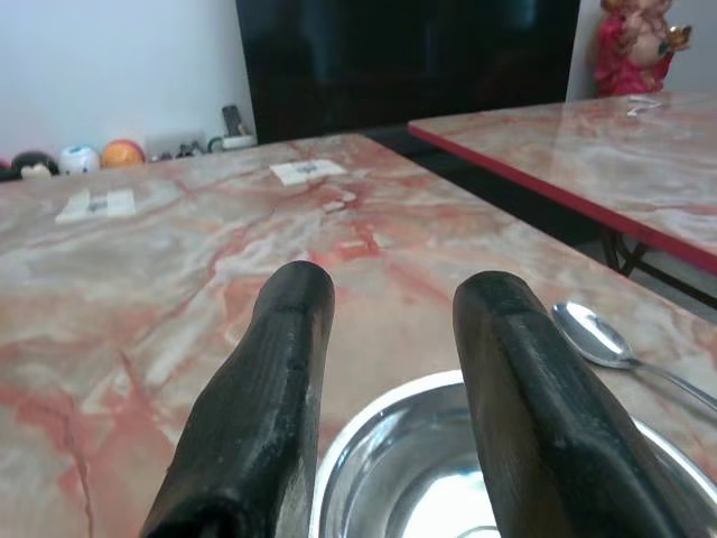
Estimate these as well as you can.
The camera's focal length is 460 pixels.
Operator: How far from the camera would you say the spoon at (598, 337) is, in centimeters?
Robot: It's about 28.7 centimeters away.
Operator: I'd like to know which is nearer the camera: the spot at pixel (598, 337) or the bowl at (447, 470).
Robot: That's the bowl at (447, 470).
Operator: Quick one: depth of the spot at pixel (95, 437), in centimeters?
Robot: Approximately 25.7 centimeters.
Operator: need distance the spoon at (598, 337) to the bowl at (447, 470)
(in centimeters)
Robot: About 14.8 centimeters.
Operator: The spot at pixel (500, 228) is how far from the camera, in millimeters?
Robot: Looks like 474 millimeters.
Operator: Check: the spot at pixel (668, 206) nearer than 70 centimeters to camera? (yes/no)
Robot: Yes.
